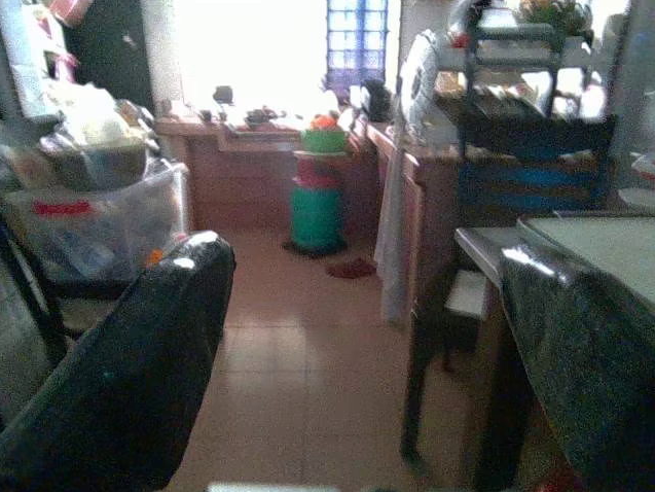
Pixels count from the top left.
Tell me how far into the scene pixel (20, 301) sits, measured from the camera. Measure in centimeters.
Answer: From the look of it, pixel (20, 301) is 116.0 cm from the camera.
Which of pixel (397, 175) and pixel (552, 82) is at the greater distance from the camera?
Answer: As for pixel (397, 175) and pixel (552, 82), the farther away is pixel (397, 175).
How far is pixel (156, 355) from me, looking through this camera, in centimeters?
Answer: Measured from the camera, pixel (156, 355) is 6.4 cm away.
